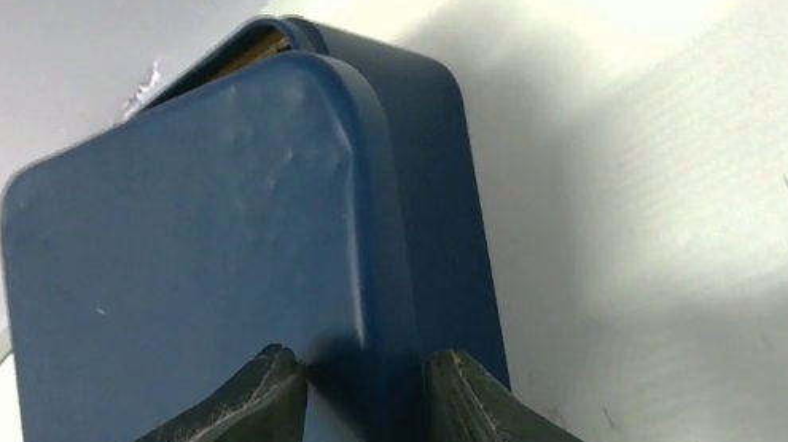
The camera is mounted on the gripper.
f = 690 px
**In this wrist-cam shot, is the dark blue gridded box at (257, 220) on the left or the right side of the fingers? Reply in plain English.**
Horizontally, the dark blue gridded box at (257, 220) is offset from the gripper to the left.

